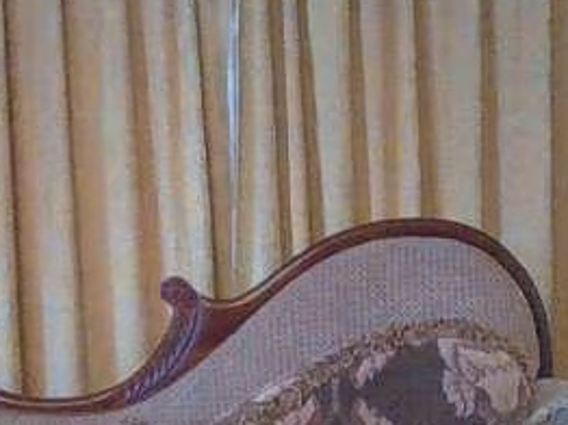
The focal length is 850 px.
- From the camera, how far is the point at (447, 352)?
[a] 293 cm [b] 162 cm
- [b]
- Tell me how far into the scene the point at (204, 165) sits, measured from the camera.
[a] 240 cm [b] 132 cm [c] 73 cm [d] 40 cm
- [a]
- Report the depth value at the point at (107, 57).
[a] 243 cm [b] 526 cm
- [a]
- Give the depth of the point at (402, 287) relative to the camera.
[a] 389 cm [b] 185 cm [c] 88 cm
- [b]
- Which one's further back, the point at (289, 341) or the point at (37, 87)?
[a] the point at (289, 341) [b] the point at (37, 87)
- [b]
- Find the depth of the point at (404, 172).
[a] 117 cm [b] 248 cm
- [b]
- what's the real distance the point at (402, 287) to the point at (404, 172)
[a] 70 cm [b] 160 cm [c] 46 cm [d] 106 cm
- [a]
